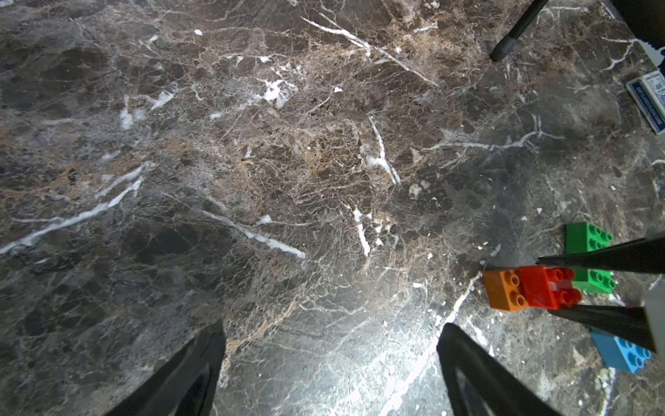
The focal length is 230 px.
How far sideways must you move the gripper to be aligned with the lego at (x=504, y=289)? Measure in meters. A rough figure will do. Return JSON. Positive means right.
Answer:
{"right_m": 0.16}
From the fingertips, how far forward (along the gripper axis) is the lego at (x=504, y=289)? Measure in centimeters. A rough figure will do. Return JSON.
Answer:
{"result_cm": 9}
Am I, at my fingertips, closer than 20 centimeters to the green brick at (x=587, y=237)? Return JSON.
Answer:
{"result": false}
